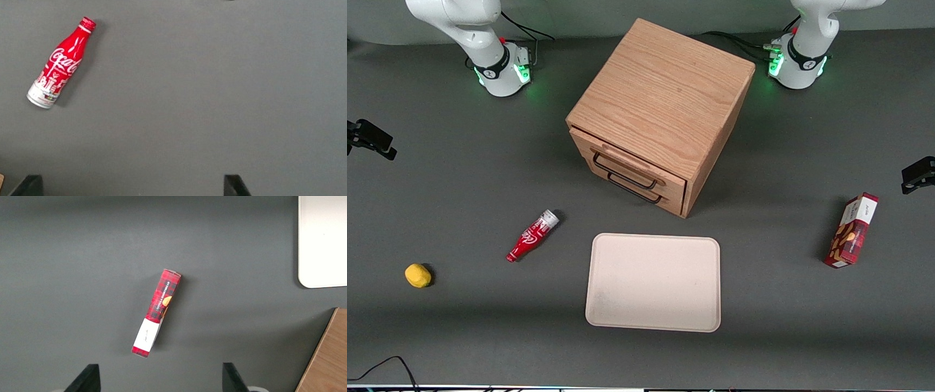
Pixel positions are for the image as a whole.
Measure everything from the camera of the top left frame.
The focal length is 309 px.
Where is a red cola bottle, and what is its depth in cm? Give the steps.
Location: (61, 63)
Edges: (35, 104), (91, 19)
Apparent size = √((91 − 35)² + (104 − 19)²) = 102 px
Actual size ≈ 20.0 cm
Depth = focal length × actual size / apparent size = 309 × 20.0 / 102 = 60.6 cm
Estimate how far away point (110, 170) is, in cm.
65.2
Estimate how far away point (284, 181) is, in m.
0.66
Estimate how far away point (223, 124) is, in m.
0.65
